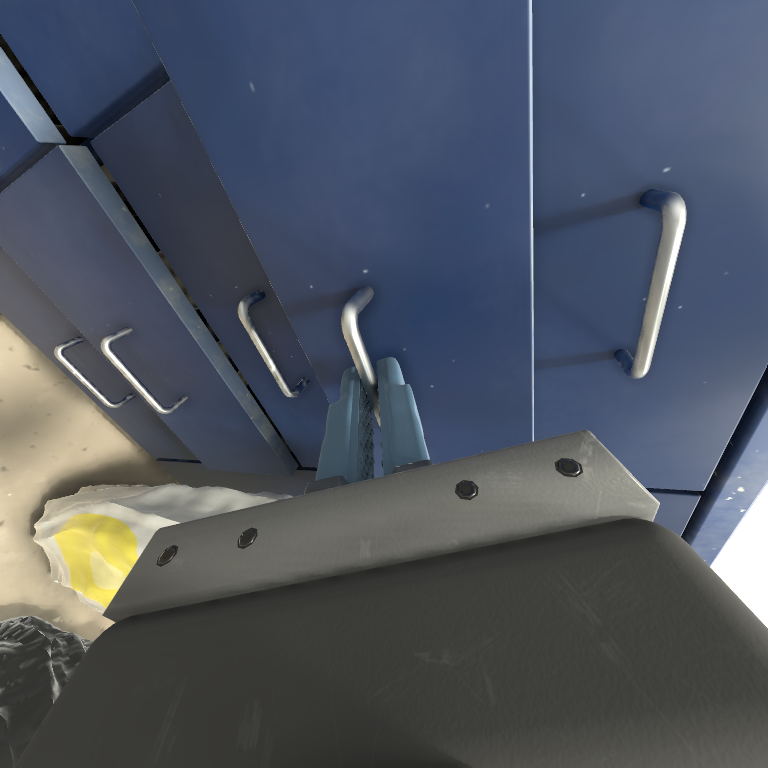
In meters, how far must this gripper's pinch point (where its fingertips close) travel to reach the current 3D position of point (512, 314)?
0.073

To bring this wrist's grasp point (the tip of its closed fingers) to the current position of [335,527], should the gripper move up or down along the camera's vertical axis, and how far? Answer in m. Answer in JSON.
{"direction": "down", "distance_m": 0.034}

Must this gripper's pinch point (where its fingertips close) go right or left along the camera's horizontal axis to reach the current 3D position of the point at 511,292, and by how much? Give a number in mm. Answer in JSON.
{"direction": "right", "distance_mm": 60}

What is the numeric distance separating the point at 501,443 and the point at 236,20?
214 mm

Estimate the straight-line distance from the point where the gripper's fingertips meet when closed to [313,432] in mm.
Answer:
195

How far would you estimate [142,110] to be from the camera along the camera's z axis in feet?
0.577

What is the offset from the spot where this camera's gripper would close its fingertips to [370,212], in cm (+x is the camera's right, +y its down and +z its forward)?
(0.0, -6.8, -3.6)

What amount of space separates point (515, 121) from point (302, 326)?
4.94 inches

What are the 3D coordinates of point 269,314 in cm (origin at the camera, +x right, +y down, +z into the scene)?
(-9.7, -5.9, 24.2)

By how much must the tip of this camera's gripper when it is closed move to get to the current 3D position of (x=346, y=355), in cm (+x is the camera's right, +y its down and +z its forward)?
(-1.7, -1.3, 1.3)

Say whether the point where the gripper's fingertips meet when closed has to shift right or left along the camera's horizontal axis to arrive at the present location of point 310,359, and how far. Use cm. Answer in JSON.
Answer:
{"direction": "left", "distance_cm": 4.0}

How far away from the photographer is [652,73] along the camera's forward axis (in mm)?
115

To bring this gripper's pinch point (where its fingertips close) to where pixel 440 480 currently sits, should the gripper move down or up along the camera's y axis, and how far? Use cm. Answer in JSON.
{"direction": "down", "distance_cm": 2.5}

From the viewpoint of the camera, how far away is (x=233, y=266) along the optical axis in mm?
224

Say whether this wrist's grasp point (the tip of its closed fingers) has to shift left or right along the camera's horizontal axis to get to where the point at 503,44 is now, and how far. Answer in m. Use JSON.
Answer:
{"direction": "right", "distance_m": 0.040}

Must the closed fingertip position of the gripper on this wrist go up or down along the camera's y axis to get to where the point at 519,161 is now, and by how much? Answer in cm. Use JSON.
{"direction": "up", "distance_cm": 7.2}

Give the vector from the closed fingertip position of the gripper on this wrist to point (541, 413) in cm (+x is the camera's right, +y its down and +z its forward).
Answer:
(12.9, 2.6, 7.0)

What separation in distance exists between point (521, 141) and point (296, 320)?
0.125m

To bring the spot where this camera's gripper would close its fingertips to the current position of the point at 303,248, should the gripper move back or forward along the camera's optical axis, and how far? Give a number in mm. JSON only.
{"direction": "back", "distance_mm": 18}

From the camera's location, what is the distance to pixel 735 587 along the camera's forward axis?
3.395 feet
